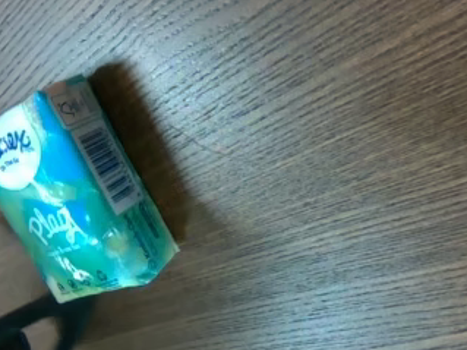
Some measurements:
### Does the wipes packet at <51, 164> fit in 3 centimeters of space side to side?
No.

